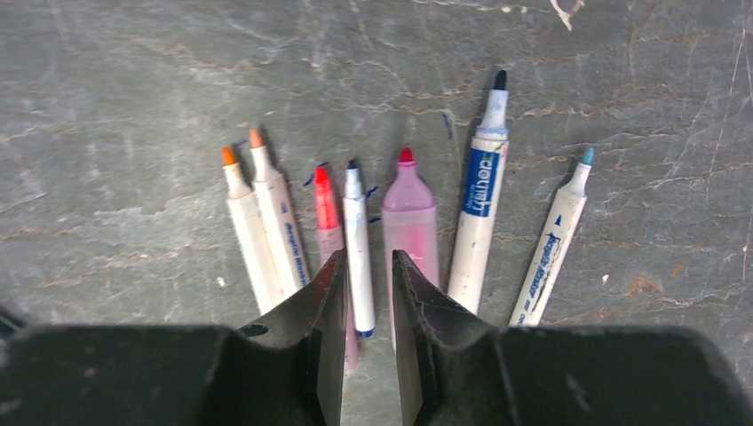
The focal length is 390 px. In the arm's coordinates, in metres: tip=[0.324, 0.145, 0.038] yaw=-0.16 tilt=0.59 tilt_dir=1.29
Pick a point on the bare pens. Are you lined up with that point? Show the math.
Bare pens: at (408, 222)
Going straight down, the gripper lands at: (367, 237)
Error right in the image ≈ 0.018 m
Error up in the image ≈ 0.009 m
Image right, in the arm's axes = (cos(yaw), sin(yaw)) = (cos(-0.16), sin(-0.16)) = (0.987, -0.159)
Image up, in the arm's axes = (-sin(yaw), cos(yaw)) = (0.159, 0.987)
Move = error right × image right + error up × image up = 0.018 × (0.987, -0.159) + 0.009 × (0.159, 0.987) = (0.019, 0.006) m
Target = tip + move = (0.324, 0.145) + (0.019, 0.006) = (0.343, 0.151) m
Length of the move = √(0.019² + 0.006²) = 0.01992 m
Lined up (within 0.02 m)? 0.01992 < 0.02, so yes
